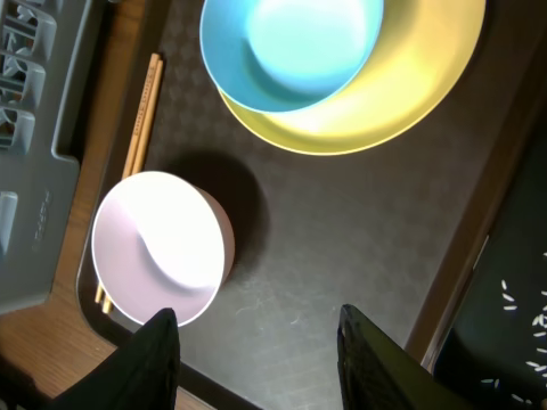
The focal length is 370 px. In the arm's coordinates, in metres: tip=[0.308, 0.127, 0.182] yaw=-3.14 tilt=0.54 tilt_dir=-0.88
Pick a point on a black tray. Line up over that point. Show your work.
Black tray: pixel (347, 220)
Spot straight below the gripper: (345, 246)
Offset right in the image: about 0.002 m
Offset up in the image: about 0.020 m
Image right, in the arm's axes = (cos(yaw), sin(yaw)) = (cos(-3.14), sin(-3.14)) = (-1.000, -0.002)
Image up, in the arm's axes = (-sin(yaw), cos(yaw)) = (0.002, -1.000)
Move = offset right * image right + offset up * image up = 0.002 * (-1.000, -0.002) + 0.020 * (0.002, -1.000) = (-0.002, -0.020) m
Goal = tip + move = (0.308, 0.127) + (-0.002, -0.020) = (0.306, 0.107) m
Length of the move = sqrt((-0.002)^2 + (-0.020)^2) = 0.02010 m
Lined up to begin with (within 0.02 m)? 0.02010 >= 0.02, so no
